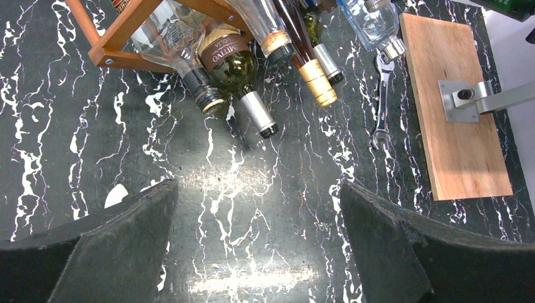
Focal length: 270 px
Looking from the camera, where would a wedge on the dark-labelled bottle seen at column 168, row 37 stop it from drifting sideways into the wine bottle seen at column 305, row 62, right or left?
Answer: right
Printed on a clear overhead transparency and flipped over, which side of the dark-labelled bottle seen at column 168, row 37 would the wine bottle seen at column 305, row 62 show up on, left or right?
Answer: left
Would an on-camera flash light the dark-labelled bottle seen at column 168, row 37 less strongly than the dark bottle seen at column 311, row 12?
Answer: no
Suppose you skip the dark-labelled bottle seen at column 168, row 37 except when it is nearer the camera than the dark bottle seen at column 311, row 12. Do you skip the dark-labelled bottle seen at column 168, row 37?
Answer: no
